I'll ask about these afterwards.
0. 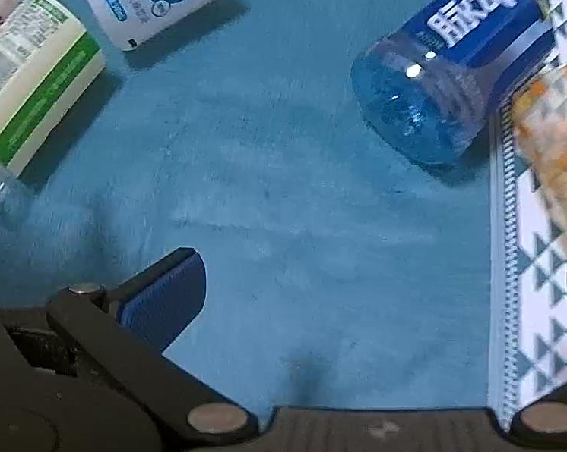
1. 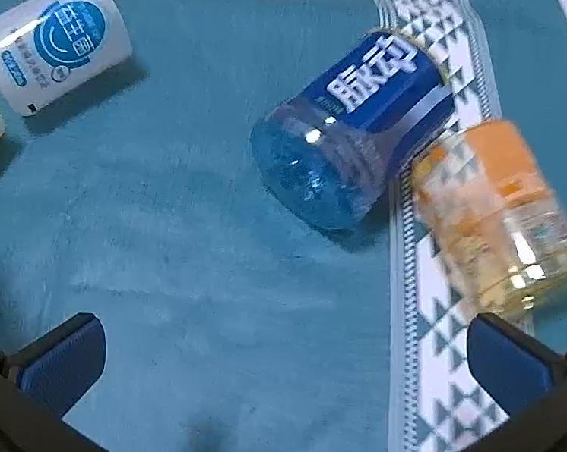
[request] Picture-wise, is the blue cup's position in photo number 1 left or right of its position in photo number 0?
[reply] Left
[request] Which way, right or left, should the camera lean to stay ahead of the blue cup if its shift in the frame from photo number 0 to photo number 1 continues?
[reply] Left
